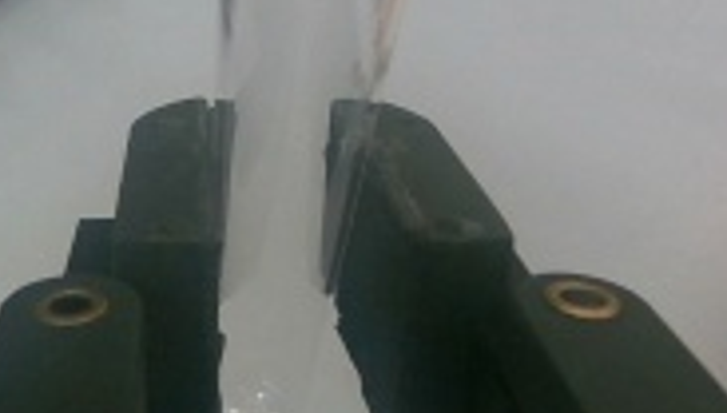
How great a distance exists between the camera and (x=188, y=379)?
74 mm

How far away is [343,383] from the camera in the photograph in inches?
7.74

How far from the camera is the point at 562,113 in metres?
0.248

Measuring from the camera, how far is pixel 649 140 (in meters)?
0.245

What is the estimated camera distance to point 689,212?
23.4cm

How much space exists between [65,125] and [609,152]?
0.482 feet

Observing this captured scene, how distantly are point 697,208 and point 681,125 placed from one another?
2.8cm

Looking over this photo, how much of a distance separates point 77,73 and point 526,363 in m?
0.199

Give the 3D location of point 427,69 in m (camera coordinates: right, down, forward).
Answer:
(0.017, -0.039, 0.254)

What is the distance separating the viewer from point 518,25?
0.266 meters

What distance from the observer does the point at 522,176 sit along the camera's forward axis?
0.235 meters

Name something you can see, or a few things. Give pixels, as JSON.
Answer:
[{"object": "clear glass test tube", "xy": [319, 5]}]

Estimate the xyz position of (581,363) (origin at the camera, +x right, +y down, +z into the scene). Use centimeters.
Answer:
(1.6, 1.2, 7.1)

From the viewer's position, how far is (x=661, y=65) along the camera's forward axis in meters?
0.262
